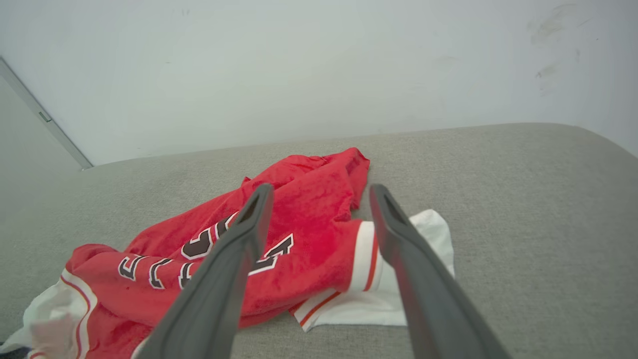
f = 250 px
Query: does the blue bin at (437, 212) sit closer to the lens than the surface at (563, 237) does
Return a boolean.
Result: Not in this picture
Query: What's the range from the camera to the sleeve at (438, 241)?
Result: 181 mm
